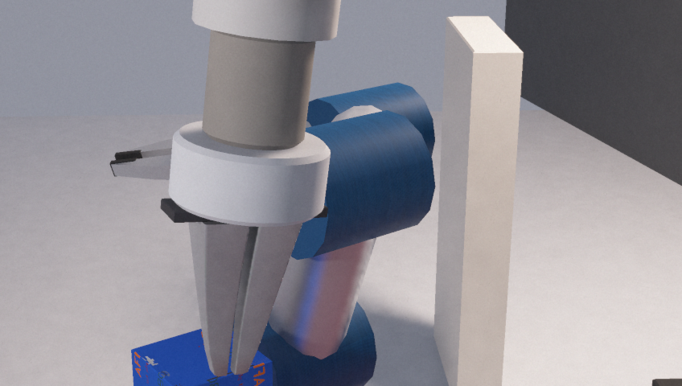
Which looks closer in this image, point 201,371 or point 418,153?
point 201,371

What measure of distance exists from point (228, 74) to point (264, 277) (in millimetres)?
115

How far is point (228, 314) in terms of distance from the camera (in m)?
0.58

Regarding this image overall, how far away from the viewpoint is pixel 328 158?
56.1cm

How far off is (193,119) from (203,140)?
471.1 cm

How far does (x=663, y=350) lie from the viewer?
3.09 m

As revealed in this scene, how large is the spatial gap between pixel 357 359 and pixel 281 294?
0.10 metres

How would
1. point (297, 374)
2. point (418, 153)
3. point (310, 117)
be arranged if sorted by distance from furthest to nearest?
point (310, 117)
point (297, 374)
point (418, 153)

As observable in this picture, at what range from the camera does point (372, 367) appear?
0.97m

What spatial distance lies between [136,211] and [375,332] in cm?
128.5

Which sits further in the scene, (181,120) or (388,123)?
(181,120)

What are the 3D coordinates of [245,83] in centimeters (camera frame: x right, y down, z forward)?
(-4.6, -5.3, 53.1)

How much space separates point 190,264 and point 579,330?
4.194ft

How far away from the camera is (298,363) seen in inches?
35.89

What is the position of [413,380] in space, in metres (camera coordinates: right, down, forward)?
(0.194, 0.501, 2.921)

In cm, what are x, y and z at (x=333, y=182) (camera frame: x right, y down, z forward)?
(-0.6, -0.8, 79.3)

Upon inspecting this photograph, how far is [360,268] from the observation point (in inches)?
34.56

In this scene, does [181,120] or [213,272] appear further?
[181,120]

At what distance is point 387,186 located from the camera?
2.699ft

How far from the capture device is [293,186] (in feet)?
1.77

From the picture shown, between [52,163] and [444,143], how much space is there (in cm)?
224.4

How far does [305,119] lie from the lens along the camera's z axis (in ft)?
1.83

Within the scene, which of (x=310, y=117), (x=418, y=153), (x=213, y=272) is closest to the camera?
(x=213, y=272)
